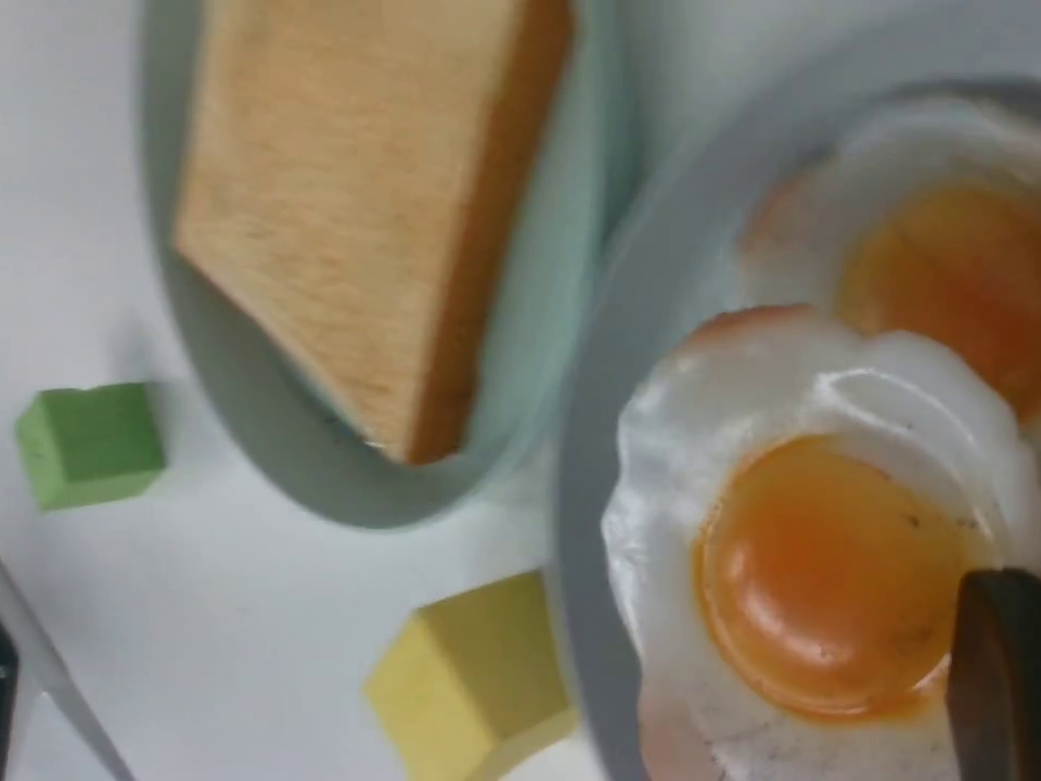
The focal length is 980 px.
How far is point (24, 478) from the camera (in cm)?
45.7
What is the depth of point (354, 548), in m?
0.29
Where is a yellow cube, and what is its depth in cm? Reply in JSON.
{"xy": [464, 685], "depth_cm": 21.1}
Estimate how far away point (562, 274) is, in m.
0.22
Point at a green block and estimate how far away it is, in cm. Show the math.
Pixel: (88, 432)
Edge pixels: (80, 391), (100, 503)
Apparent size = sqrt((100 - 80)**2 + (503 - 391)**2) = 114 px
Physical size ~ 4.2 cm
Distance from the camera = focal length * physical size / apparent size = 980 * 4.2 / 114 = 36.1 cm
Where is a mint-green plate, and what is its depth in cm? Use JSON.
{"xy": [368, 491], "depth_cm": 26.3}
